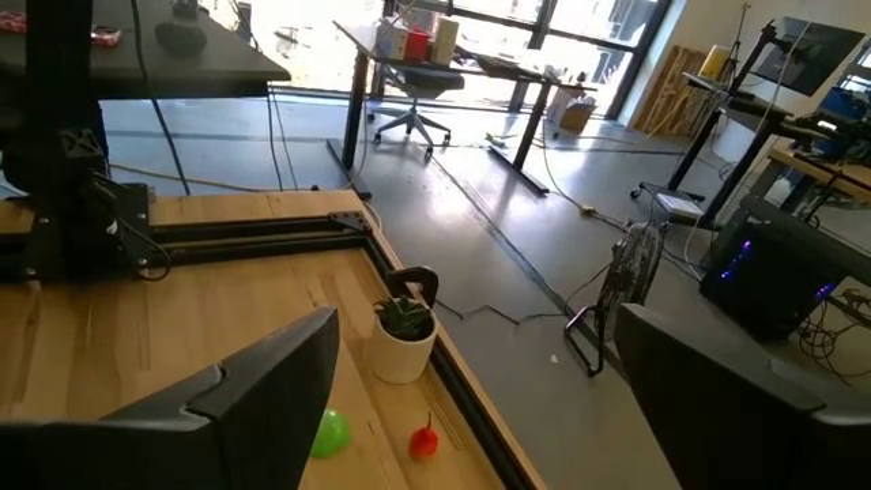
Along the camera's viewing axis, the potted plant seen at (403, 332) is 20 in out.
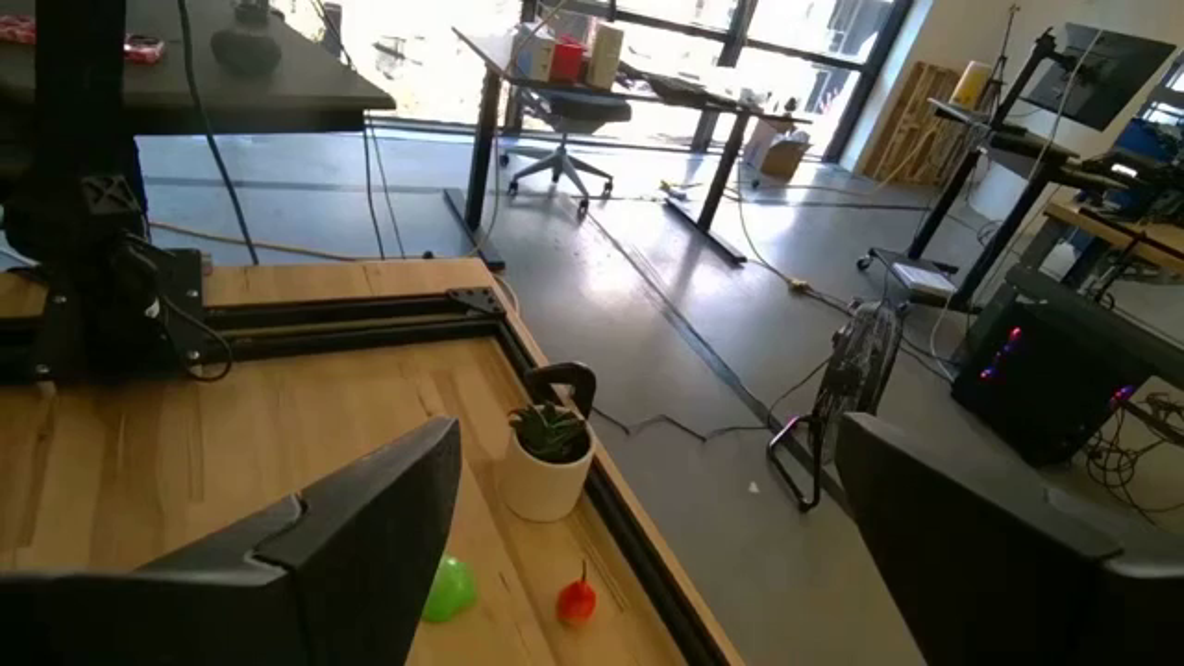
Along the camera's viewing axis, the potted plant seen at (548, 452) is 20 in out.
